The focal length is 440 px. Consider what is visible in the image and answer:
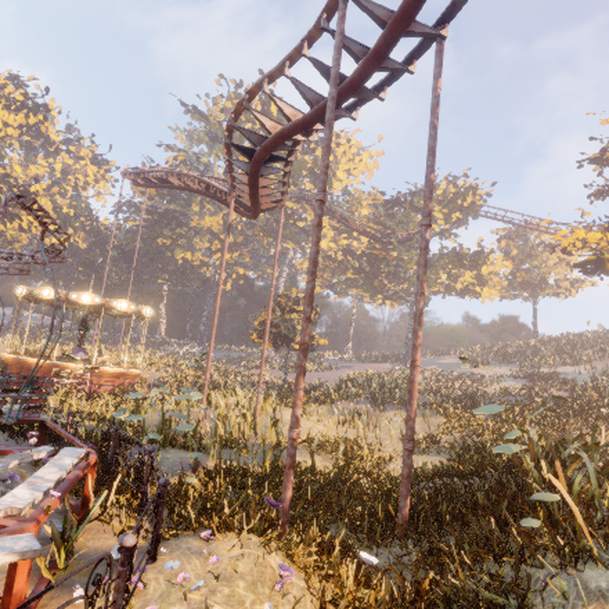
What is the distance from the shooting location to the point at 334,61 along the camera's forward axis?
26.7 feet

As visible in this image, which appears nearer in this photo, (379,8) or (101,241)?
(379,8)

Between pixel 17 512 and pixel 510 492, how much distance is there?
22.6 ft

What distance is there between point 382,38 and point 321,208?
11.6 feet

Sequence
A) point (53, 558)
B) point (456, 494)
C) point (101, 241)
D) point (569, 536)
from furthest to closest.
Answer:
point (101, 241), point (456, 494), point (569, 536), point (53, 558)

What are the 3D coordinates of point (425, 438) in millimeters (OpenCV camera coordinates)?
(4566, 5183, 17992)

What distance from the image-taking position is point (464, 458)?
11056mm

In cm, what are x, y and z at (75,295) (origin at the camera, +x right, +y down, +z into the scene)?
(-1197, -48, 2173)

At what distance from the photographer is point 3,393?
520 cm

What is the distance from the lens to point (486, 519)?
22.5 feet

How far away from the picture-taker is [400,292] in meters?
49.6

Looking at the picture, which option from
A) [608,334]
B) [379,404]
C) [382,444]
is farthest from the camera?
[608,334]

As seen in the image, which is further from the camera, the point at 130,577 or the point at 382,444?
the point at 382,444

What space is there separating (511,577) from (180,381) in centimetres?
2673

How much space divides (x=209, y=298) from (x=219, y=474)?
197ft

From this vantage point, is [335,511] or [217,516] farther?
[335,511]

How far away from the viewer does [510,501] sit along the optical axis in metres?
7.43

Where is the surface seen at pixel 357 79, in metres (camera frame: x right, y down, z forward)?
(1.03, -4.63, 9.26)

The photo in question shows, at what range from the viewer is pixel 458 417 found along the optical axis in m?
20.0

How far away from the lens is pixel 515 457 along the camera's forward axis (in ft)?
25.8

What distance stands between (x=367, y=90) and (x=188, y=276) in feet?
231

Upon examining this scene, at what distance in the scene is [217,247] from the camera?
59.5 m

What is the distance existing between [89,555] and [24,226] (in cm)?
4979
